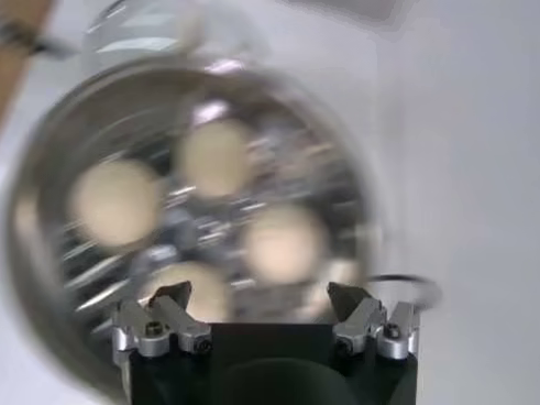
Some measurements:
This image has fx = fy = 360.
the spot at (x=36, y=132) depth (from camera): 25.8 centimeters.
camera-to-spot at (x=256, y=373) distance: 13.1 centimeters.
measured distance the spot at (x=206, y=26) to the spot at (x=290, y=229): 42.6 centimeters.
camera depth of the spot at (x=206, y=26): 59.2 centimeters.
the spot at (x=239, y=44) observed depth: 60.1 centimeters.
the spot at (x=290, y=229) depth estimate: 33.6 centimeters.
camera-to-spot at (x=208, y=234) distance: 33.1 centimeters.
depth to the spot at (x=20, y=201): 24.7 centimeters.
